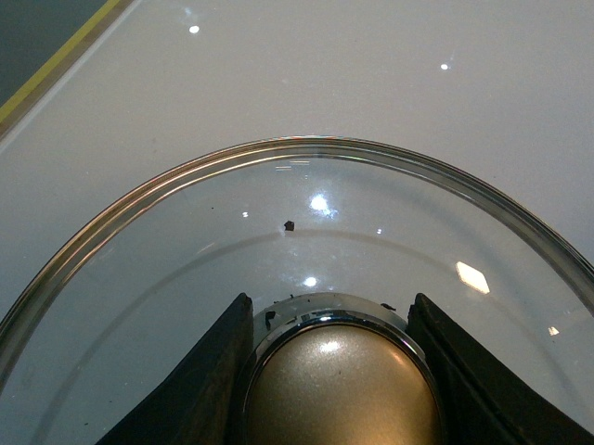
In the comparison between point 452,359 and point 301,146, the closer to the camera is point 452,359.
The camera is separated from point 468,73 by two hundred seventy-two millimetres.
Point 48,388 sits one hundred fifty-four millimetres from the camera.
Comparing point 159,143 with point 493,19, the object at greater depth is point 493,19.
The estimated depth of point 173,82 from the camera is two hundred sixty-nine millimetres.
